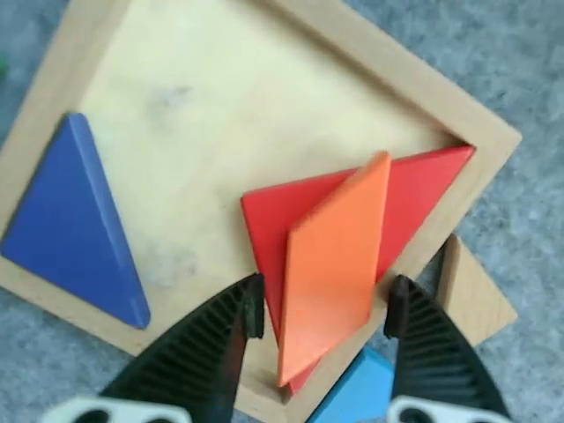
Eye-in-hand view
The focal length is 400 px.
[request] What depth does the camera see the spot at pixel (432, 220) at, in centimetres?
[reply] The depth is 11.6 centimetres.
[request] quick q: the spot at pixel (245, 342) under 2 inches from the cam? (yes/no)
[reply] No
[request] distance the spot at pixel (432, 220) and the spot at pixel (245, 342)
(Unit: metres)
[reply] It comes to 0.063 metres.
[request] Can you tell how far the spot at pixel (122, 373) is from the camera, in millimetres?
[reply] Close to 81 millimetres.
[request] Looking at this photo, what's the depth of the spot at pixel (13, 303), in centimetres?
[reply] 13.0 centimetres or so.
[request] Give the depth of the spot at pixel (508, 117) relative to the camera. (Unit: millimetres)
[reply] Somewhere near 117 millimetres.
